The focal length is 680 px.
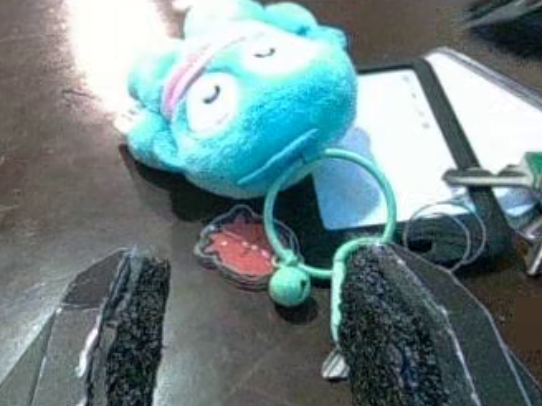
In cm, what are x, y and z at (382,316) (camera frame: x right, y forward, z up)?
(1.5, 9.2, -1.5)

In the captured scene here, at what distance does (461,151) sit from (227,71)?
0.297 feet

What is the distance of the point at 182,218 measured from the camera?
0.237 metres

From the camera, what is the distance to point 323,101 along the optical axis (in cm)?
21.6

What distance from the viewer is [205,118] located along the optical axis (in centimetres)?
22.1

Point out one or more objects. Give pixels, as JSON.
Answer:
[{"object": "green ring", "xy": [337, 208]}]

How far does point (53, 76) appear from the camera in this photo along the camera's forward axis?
295 millimetres

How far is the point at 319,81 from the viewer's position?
217mm

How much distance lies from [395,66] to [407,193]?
73mm

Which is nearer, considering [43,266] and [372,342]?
[372,342]

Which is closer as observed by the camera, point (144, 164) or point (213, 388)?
point (213, 388)

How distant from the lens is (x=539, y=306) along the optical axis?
0.216 m

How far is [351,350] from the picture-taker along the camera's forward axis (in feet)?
0.346

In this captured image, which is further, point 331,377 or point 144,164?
point 144,164

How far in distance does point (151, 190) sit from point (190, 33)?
0.063m

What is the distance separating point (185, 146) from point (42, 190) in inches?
2.53

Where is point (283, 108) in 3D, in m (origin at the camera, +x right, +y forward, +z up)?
(0.003, 0.213, 0.030)

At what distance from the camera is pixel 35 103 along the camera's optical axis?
0.927ft
